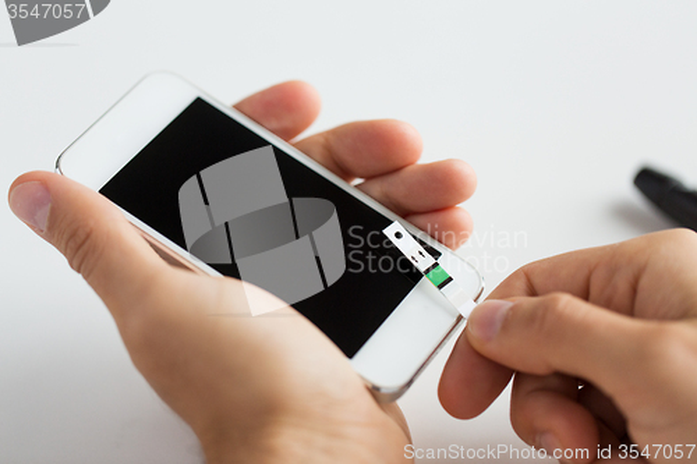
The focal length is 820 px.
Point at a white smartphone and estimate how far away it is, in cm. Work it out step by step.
Location: (253, 186)
Opposite edges: (102, 119), (445, 340)
Size in pixels = sqrt((445 - 102)**2 + (340 - 119)**2) = 408 px
Physical size ~ 11.7 cm
Distance from the camera = focal length * physical size / size in pixels = 820 * 11.7 / 408 = 23.5 cm
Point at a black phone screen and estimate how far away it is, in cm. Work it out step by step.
Location: (299, 180)
Opposite edges: (148, 144), (399, 300)
Size in pixels = sqrt((399 - 148)**2 + (300 - 144)**2) = 296 px
Physical size ~ 8.4 cm
Distance from the camera = focal length * physical size / size in pixels = 820 * 8.4 / 296 = 23.3 cm
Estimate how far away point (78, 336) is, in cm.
25.0
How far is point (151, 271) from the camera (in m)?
0.20
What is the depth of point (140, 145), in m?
0.24
